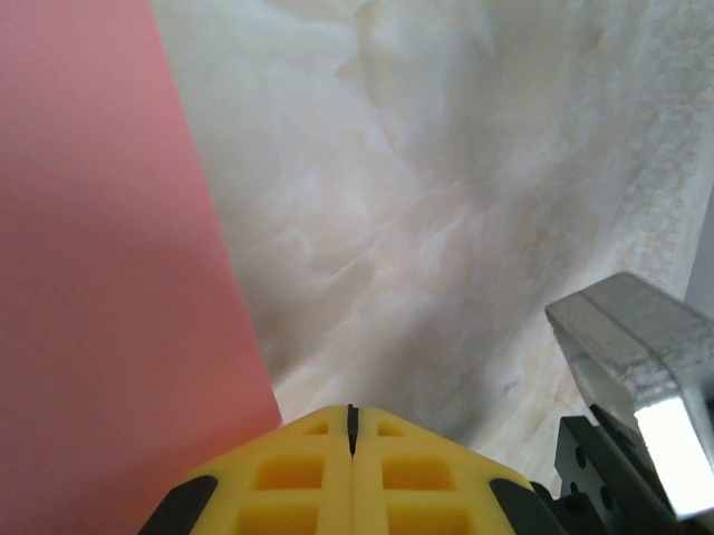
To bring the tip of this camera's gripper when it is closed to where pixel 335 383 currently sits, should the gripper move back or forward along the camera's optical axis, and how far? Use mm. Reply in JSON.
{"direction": "forward", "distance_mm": 25}

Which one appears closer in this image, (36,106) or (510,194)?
(36,106)

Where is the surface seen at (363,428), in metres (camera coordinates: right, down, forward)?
(0.002, 0.029, 0.080)

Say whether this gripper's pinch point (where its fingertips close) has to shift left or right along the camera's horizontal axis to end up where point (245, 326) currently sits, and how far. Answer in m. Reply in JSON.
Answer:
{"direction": "left", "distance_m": 0.023}

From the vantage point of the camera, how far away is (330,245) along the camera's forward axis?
0.343 ft

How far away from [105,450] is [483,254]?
127 mm

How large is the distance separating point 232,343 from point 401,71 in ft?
0.247

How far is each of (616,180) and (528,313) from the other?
102 mm

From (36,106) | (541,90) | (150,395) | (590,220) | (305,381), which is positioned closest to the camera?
(36,106)

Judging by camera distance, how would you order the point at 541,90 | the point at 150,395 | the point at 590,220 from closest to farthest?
1. the point at 150,395
2. the point at 541,90
3. the point at 590,220

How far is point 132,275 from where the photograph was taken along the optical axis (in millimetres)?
75

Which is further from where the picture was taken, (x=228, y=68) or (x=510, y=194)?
(x=510, y=194)

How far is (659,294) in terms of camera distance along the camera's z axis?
0.323ft

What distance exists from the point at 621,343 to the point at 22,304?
4.32 inches

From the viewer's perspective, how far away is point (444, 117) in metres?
0.123

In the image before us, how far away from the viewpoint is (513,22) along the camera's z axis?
0.442 ft

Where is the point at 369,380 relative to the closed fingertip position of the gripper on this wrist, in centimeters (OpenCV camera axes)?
(0.5, -0.2, 3.5)

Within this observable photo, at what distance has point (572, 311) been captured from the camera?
4.34 inches

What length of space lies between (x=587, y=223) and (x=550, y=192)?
0.183ft

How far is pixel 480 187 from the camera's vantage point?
0.473 feet

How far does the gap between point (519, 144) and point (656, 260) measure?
279 mm

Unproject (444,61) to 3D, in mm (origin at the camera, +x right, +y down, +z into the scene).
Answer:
(25, -56, 117)

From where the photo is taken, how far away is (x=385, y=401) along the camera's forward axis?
13.7 cm

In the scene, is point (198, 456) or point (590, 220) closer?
point (198, 456)

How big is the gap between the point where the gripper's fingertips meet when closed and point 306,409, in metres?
0.022

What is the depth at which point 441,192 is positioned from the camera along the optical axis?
130mm

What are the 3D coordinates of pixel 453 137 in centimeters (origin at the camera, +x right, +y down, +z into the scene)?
(3.0, -3.9, 12.8)
